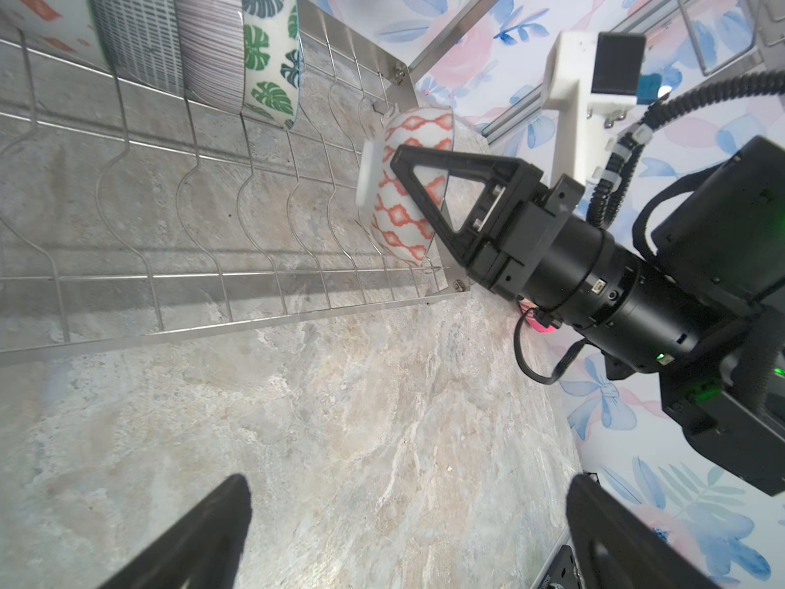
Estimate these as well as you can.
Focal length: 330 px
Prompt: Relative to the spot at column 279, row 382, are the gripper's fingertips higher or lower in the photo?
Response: The gripper's fingertips are lower in the photo.

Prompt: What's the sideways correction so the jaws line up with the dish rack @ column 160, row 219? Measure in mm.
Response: Looks like 181 mm left.

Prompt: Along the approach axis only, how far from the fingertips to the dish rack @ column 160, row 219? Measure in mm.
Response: Looks like 180 mm.

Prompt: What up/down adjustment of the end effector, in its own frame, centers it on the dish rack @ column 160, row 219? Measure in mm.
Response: Looks like 31 mm up.

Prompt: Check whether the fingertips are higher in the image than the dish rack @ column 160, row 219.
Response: No.

